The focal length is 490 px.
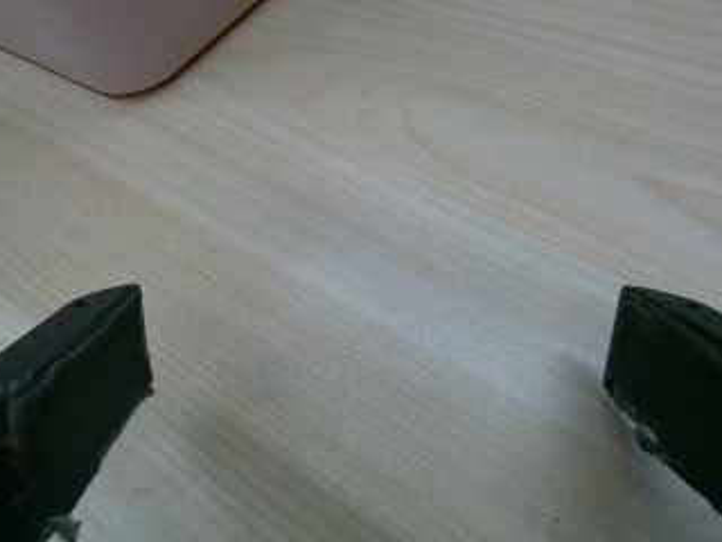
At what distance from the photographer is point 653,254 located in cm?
11.9

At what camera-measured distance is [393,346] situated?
0.111m

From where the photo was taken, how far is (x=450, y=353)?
11.0 cm

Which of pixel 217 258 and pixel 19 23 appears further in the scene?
pixel 19 23

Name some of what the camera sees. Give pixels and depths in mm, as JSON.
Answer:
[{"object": "pink box", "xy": [98, 37], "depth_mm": 140}]

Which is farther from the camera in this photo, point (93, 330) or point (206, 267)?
point (206, 267)

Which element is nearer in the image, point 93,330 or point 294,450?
point 93,330

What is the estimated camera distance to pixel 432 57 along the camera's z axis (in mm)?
162

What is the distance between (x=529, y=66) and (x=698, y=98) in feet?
0.155

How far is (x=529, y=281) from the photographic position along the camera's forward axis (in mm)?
118

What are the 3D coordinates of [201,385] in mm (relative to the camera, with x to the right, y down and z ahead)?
(-36, 26, 109)

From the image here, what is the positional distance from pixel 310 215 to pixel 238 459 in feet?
0.208

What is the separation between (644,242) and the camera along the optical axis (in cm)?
12.1

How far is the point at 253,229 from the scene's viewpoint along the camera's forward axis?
0.428ft

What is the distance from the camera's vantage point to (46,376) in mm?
58

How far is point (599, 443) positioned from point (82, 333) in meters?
0.095

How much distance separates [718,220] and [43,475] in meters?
0.146

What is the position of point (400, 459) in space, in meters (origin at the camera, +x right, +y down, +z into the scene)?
(0.008, 0.038, 0.099)
